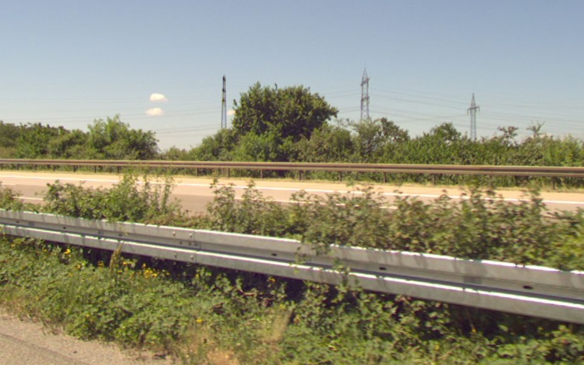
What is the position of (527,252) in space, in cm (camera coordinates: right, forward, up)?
(151, 442, -43)

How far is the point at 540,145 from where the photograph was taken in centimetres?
2575

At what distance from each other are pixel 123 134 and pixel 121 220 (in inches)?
1002

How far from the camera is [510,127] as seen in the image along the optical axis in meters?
25.9

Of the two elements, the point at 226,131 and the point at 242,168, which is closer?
the point at 242,168

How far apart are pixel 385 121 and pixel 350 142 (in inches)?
71.4

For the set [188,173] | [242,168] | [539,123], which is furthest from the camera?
[188,173]

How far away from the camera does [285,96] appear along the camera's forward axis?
32.8m

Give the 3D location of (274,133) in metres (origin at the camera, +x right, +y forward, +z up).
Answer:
(-0.89, 31.30, 2.35)

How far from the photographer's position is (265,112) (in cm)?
3217

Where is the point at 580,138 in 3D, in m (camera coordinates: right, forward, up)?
(10.01, 23.79, 1.56)

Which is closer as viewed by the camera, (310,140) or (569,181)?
(569,181)

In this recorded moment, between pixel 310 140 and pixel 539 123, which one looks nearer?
pixel 539 123

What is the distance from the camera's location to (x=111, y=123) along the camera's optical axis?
40.5m

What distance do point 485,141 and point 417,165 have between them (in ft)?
9.08

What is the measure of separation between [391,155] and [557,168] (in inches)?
315

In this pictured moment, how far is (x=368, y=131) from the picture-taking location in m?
29.2

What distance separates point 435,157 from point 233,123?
37.1 feet

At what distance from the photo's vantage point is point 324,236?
37.6 feet

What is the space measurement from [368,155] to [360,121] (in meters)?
1.51

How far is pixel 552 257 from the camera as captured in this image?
4129mm

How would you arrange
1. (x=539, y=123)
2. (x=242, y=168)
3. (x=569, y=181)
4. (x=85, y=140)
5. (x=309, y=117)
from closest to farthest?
(x=569, y=181) < (x=539, y=123) < (x=242, y=168) < (x=309, y=117) < (x=85, y=140)

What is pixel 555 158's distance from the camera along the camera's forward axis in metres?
24.3
